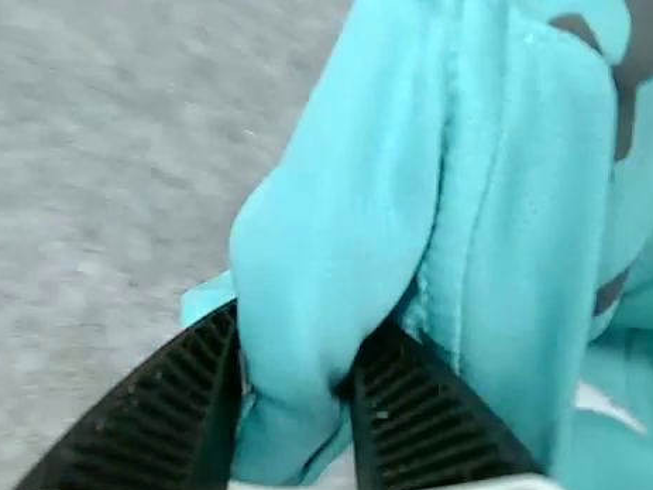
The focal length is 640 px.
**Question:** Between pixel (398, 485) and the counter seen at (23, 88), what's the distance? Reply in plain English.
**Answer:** A string stretched from pixel (398, 485) to the counter seen at (23, 88) would measure 6.8 inches.

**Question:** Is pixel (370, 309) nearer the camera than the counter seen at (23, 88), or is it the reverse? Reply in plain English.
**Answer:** Looking at pixel (370, 309) and the counter seen at (23, 88), what sits nearer the lens is pixel (370, 309).

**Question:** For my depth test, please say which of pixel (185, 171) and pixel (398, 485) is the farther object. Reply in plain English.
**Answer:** From the camera's viewpoint, the farther of pixel (185, 171) and pixel (398, 485) is pixel (185, 171).

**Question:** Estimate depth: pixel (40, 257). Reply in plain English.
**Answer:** The distance from the camera to pixel (40, 257) is 7.9 inches.

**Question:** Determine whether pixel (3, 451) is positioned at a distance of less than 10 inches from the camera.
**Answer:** yes

